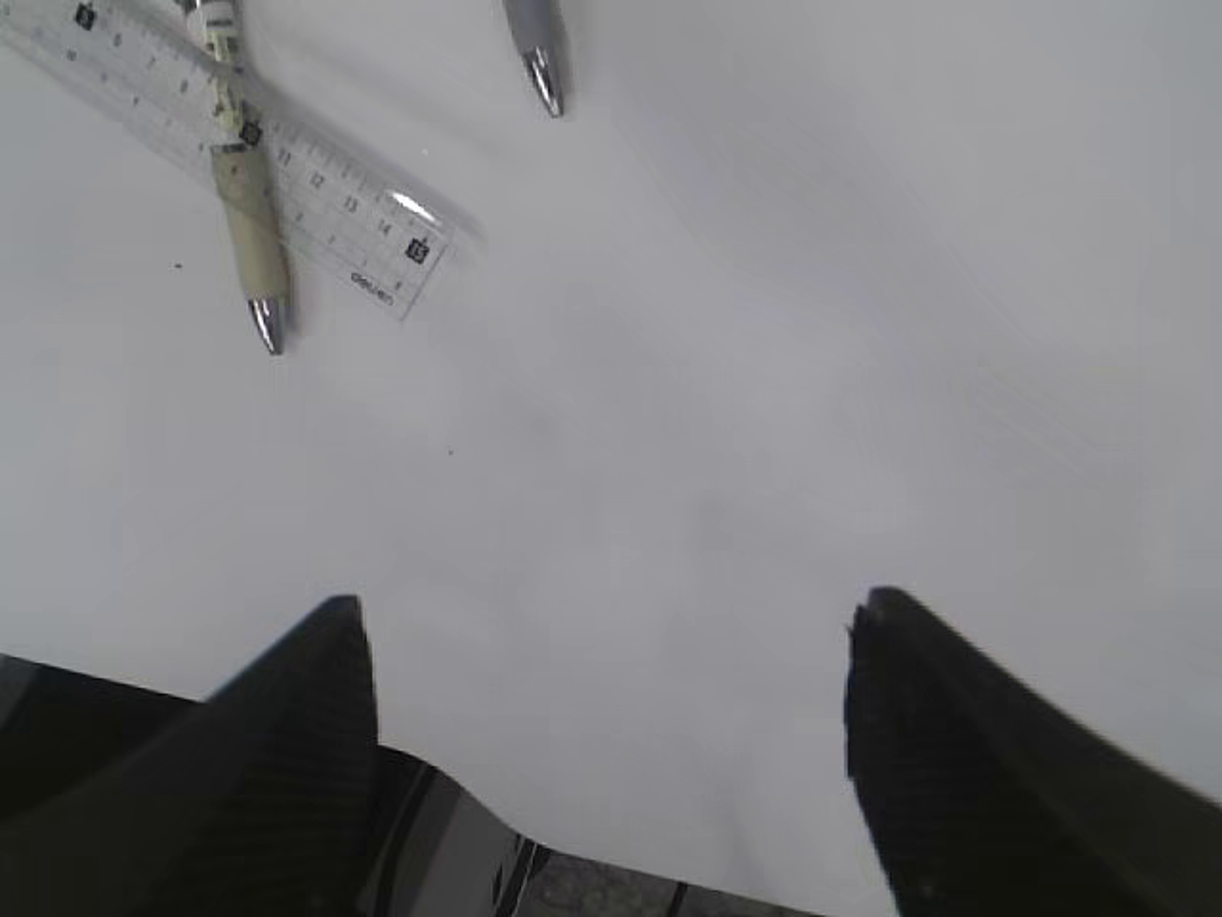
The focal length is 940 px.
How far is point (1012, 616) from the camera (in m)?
0.27
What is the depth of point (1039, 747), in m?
0.08
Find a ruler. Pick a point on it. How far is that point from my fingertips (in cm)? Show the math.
Where the fingertips would meet: pixel (606, 619), depth ~ 12.1 cm
Ruler: pixel (354, 218), depth ~ 23.3 cm
Forward = object depth - fingertip depth = 23.3 - 12.1 = 11.2 cm
Right of the fingertips ~ -6.3 cm
Down from the fingertips ~ -7.6 cm
Straight-line distance = sqrt(forward**2 + right**2 + down**2) = sqrt(11.2**2 + (-6.3)**2 + (-7.6)**2) = 14.9 cm
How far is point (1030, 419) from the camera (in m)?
0.25
